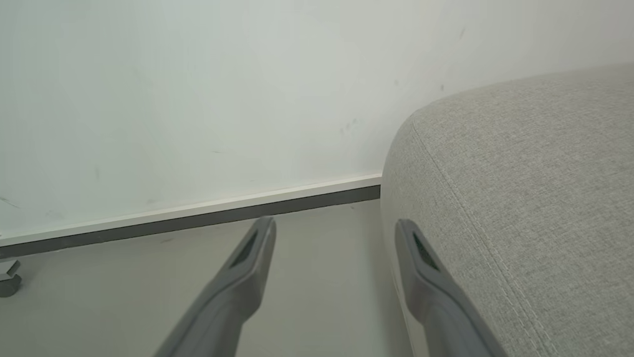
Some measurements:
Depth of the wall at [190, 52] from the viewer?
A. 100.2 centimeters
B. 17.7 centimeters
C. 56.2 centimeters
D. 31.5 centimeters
C. 56.2 centimeters
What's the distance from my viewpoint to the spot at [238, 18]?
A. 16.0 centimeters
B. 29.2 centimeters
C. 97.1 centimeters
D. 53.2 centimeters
D. 53.2 centimeters
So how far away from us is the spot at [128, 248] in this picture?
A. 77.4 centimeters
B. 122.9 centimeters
A. 77.4 centimeters
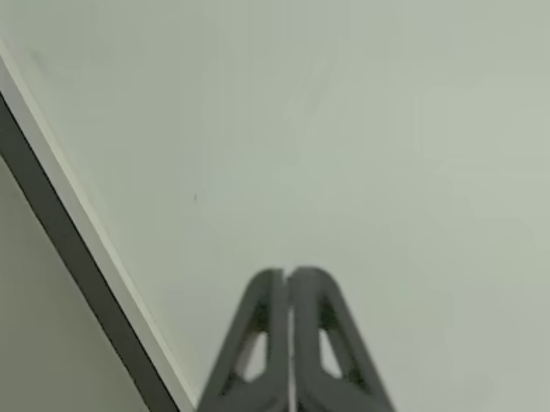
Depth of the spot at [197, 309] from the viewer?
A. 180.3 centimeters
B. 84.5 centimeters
B. 84.5 centimeters
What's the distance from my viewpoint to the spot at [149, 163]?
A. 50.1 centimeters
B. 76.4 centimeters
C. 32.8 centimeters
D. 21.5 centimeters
B. 76.4 centimeters
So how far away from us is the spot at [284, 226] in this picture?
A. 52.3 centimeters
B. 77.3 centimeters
B. 77.3 centimeters
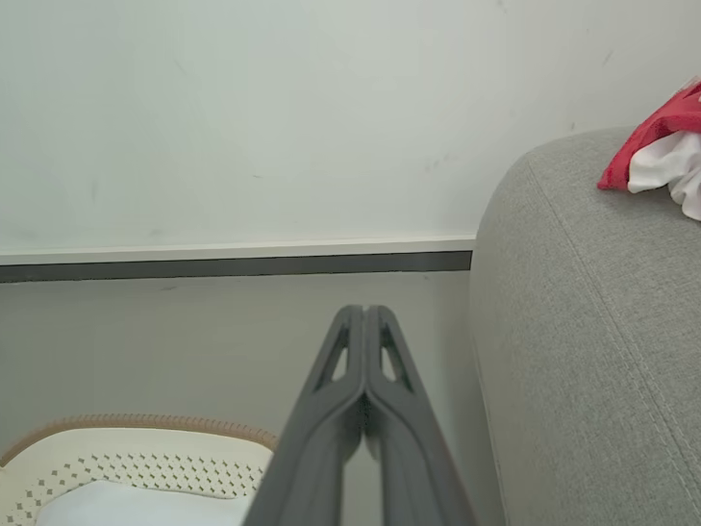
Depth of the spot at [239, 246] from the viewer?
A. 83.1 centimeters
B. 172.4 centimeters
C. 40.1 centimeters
A. 83.1 centimeters
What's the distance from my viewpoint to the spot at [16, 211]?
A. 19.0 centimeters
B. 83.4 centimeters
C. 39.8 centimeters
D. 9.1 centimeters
B. 83.4 centimeters
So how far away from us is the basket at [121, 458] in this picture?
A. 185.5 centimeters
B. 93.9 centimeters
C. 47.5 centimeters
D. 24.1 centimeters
C. 47.5 centimeters
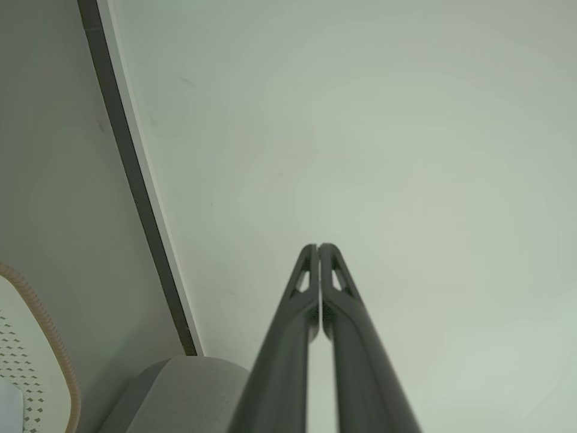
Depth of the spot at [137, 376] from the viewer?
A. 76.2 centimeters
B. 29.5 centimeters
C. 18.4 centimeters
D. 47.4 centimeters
A. 76.2 centimeters
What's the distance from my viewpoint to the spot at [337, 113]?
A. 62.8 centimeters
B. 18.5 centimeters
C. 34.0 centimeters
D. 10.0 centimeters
A. 62.8 centimeters
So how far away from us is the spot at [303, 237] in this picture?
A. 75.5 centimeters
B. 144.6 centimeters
A. 75.5 centimeters
